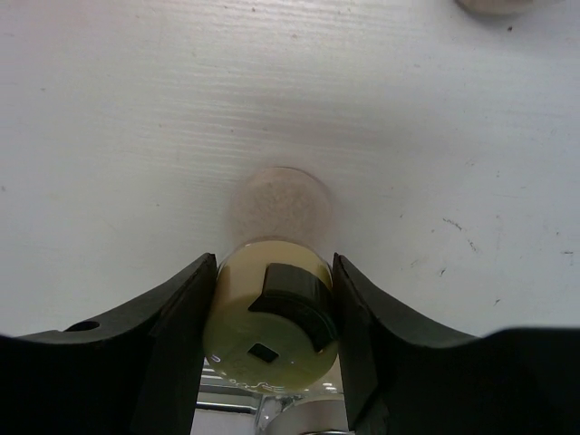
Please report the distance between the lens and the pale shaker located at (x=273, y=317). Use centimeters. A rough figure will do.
It's roughly 11 centimeters from the lens.
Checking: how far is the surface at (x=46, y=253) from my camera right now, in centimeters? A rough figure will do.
Around 24 centimeters.
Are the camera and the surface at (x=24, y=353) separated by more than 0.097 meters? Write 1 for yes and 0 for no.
0
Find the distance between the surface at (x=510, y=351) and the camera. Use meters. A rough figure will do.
Close to 0.03 meters.
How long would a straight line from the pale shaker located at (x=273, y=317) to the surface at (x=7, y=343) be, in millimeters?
Looks like 78 millimeters.
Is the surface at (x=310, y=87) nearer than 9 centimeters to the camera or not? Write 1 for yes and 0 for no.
0
